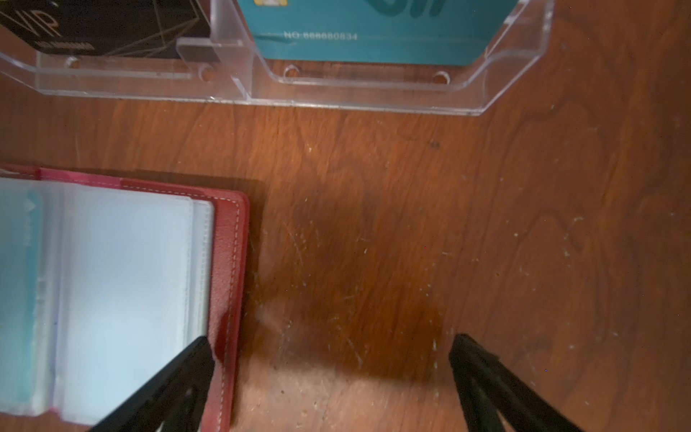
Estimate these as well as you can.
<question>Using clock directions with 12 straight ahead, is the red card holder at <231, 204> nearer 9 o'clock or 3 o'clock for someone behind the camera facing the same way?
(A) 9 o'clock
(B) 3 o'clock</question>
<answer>(A) 9 o'clock</answer>
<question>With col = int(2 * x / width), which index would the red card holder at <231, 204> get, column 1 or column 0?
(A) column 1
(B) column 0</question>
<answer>(B) column 0</answer>
